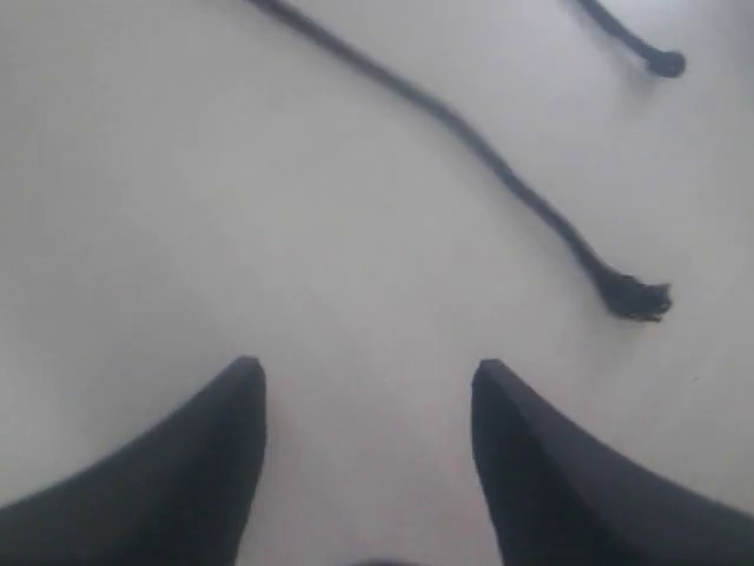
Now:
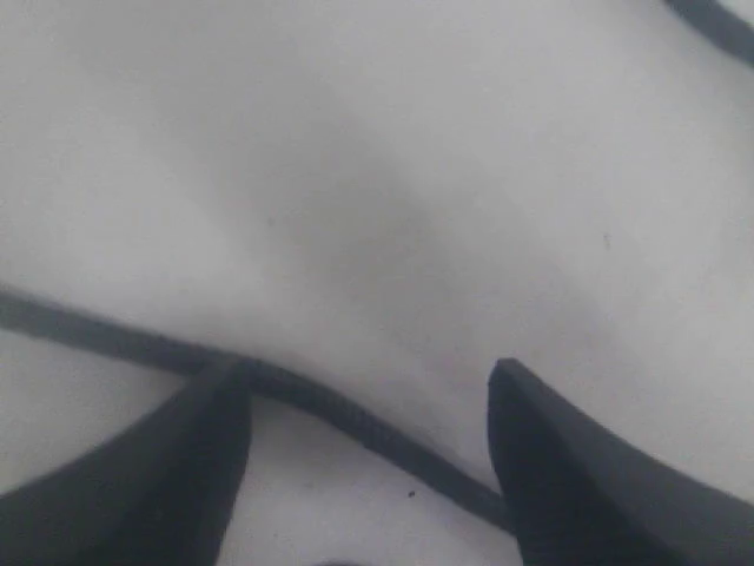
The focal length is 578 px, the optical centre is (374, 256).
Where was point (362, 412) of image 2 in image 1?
[477, 146]
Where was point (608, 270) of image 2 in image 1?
[576, 117]
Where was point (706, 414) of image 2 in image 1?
[625, 189]
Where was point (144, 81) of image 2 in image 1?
out of view
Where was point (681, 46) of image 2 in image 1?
[594, 40]
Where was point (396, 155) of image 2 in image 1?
[487, 48]
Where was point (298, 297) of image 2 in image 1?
[449, 92]
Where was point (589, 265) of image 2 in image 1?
[568, 112]
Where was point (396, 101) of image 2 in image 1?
[486, 29]
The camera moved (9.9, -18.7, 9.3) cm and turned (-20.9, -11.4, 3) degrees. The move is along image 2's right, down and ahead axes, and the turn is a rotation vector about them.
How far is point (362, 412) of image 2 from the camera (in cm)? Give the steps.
Same point in image 1: (477, 146)
Lens distortion: small
Without the rotation = (477, 146) rotated by (20.9, 11.4, -3) degrees = (617, -128)
Disparity in y = -128 - 412 = -540 px
Pixels from centre = -128 - 256 = -384 px
Depth = (focal length * move down - pixels from centre * move ahead) / disparity = (578 * (-18.7) - (-384) * 9.3) / (-540) = (-10808.6 - (-3571.2)) / (-540) = -7237.4 / (-540) = 13.4 cm
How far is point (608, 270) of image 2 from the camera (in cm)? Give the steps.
Same point in image 1: (576, 117)
Lens distortion: small
Without the rotation = (576, 117) rotated by (20.9, 11.4, -3) degrees = (758, -192)
Disparity in y = -192 - 270 = -462 px
Pixels from centre = -192 - 256 = -448 px
Depth = (focal length * move down - pixels from centre * move ahead) / disparity = (578 * (-18.7) - (-448) * 9.3) / (-462) = (-10808.6 - (-4166.4)) / (-462) = -6642.2 / (-462) = 14.4 cm
